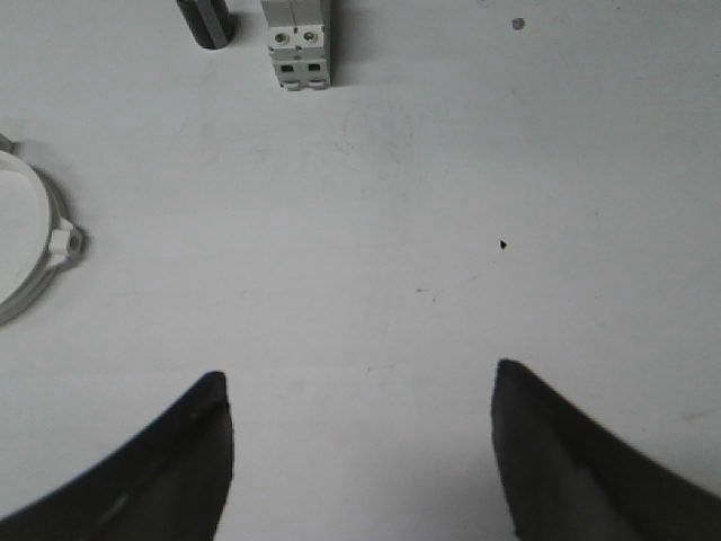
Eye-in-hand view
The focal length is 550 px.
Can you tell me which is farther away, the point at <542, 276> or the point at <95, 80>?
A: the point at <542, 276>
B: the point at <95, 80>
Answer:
B
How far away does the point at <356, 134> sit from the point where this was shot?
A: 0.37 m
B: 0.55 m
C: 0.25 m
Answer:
A
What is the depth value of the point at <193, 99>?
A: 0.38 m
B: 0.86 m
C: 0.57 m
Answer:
A
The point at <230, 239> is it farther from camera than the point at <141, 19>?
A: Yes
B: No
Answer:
B
